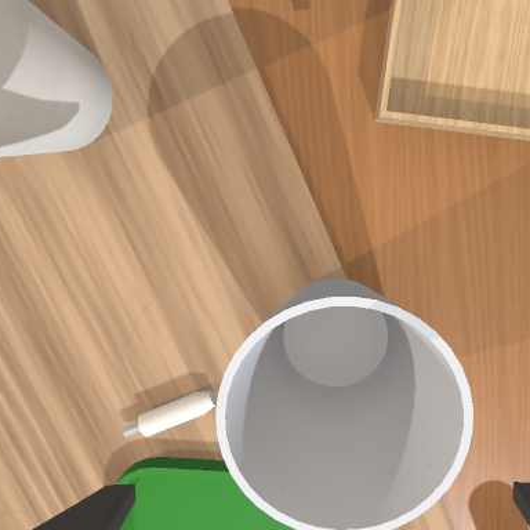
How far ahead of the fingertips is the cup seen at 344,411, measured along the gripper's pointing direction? 104 millimeters
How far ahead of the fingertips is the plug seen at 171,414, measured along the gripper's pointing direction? 119 millimeters
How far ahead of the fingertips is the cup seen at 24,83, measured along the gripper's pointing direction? 43 millimeters
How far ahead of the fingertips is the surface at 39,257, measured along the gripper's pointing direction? 130 millimeters
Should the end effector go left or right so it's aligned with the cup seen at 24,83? left
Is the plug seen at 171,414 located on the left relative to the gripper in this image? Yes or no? yes
